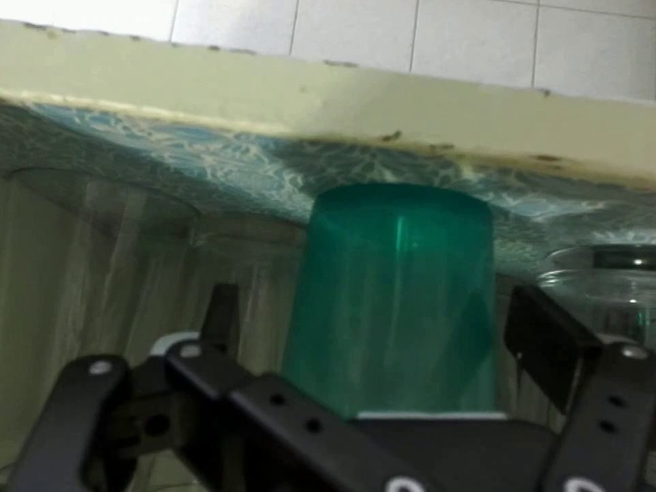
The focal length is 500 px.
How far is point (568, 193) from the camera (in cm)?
14.4
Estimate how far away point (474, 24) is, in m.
0.458
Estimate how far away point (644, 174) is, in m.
0.131
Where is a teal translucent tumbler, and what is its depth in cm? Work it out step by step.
Pixel: (392, 335)
Edges: (294, 300), (493, 300)
Apparent size = 493 - 294 = 199 px
True size ~ 6.4 cm
Depth = focal length * true size / apparent size = 500 * 6.4 / 199 = 16.1 cm
